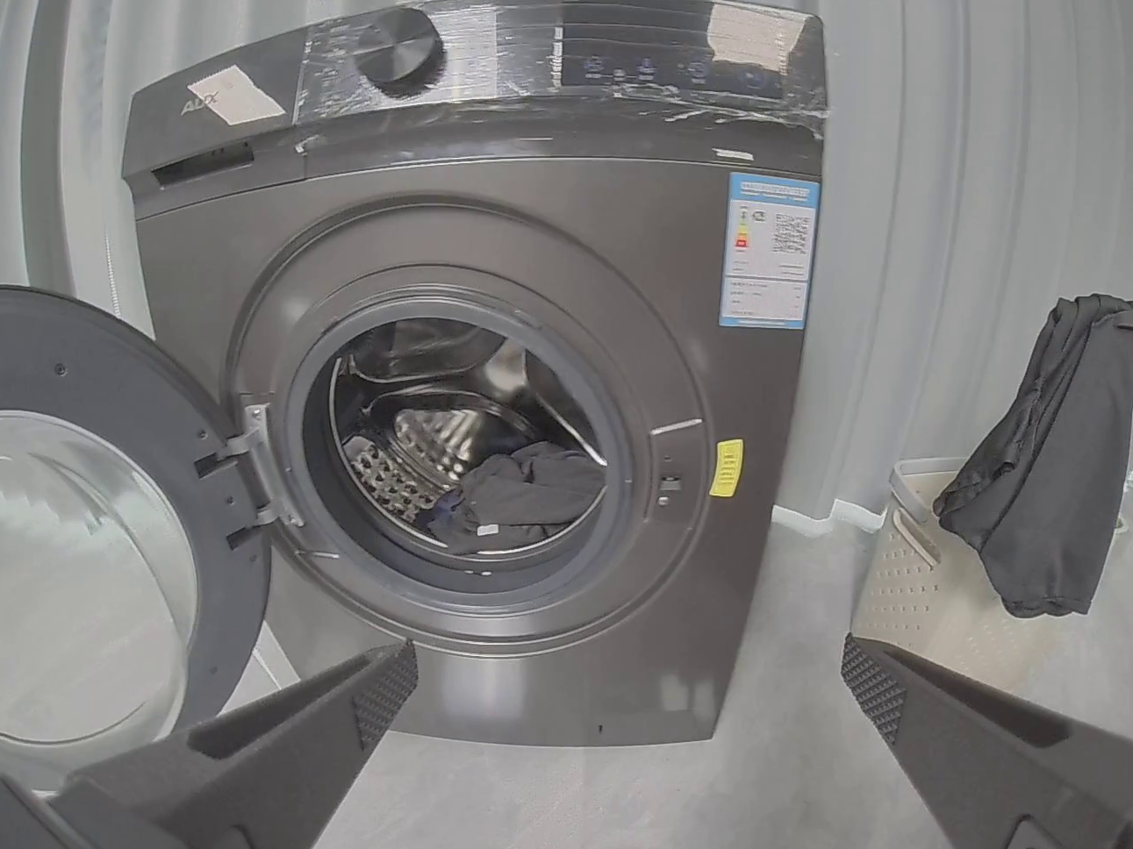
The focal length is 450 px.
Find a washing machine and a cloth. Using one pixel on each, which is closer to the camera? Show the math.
Washing machine: at (476, 267), depth: about 31.3 cm
Cloth: at (529, 491), depth: about 50.0 cm
Depths: 31.3 < 50.0
Answer: washing machine
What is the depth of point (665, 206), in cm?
29.0
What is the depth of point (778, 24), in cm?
24.0
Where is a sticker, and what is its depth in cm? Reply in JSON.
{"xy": [770, 216], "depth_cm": 29.4}
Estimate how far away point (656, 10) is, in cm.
23.7
